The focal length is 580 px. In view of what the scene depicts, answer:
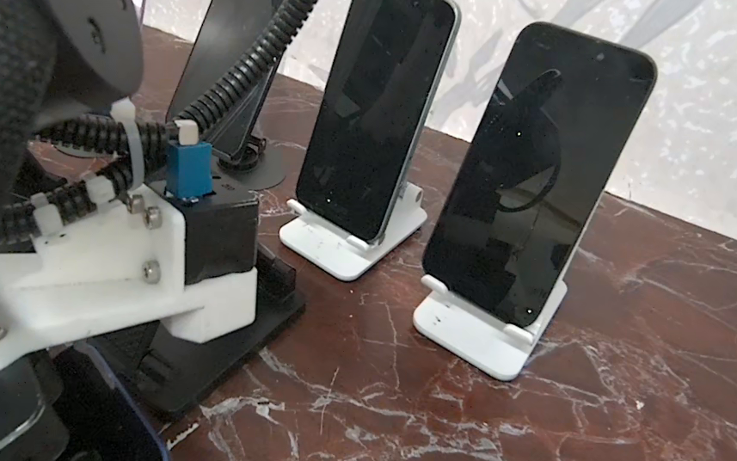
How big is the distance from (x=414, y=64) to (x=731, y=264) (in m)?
0.31

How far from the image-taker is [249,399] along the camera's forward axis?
0.978ft

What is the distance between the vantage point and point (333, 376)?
0.32m

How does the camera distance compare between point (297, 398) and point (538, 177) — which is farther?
point (538, 177)

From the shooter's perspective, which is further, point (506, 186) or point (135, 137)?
point (506, 186)

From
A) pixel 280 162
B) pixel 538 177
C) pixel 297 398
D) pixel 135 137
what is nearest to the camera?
pixel 135 137

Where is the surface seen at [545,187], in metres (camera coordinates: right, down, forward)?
(0.092, -0.022, 0.328)

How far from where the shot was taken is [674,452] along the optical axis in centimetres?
33.1

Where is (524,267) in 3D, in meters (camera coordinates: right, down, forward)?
(0.082, 0.019, 0.334)

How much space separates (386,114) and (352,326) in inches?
4.84

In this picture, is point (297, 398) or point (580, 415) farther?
point (580, 415)

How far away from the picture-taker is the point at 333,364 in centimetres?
32.8

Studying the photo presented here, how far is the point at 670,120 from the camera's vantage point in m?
0.55

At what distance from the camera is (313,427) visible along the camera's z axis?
29.3 centimetres

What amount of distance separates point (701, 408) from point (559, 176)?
153 mm

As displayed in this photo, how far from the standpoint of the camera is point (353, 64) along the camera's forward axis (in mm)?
370

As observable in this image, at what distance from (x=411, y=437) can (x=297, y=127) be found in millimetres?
329

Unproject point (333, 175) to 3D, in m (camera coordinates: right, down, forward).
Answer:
(-0.027, -0.034, 0.386)

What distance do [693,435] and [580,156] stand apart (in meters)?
0.15

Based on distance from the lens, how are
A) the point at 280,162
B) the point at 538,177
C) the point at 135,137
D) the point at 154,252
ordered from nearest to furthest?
the point at 135,137 → the point at 154,252 → the point at 538,177 → the point at 280,162

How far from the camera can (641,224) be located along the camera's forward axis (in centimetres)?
52.3

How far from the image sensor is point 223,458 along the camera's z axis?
0.27m

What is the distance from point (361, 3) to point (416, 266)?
6.64 inches
